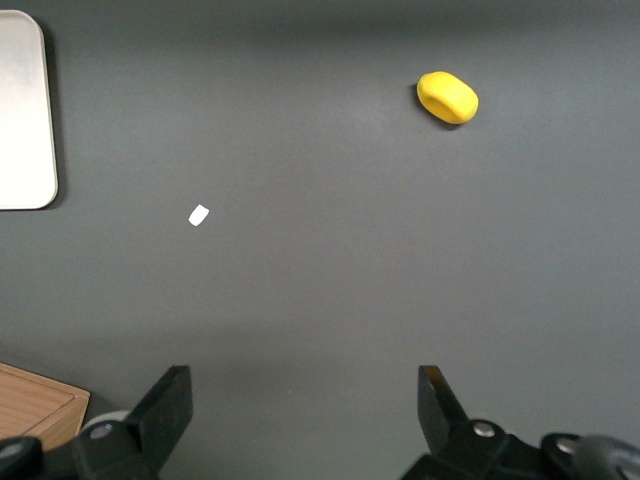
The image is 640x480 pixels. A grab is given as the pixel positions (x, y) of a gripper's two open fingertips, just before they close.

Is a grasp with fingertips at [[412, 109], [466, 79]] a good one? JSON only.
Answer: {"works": true}

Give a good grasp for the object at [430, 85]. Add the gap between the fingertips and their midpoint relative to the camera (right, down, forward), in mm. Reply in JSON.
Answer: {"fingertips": [[428, 128], [462, 72]], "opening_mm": 88, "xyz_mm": [167, -193, 527]}

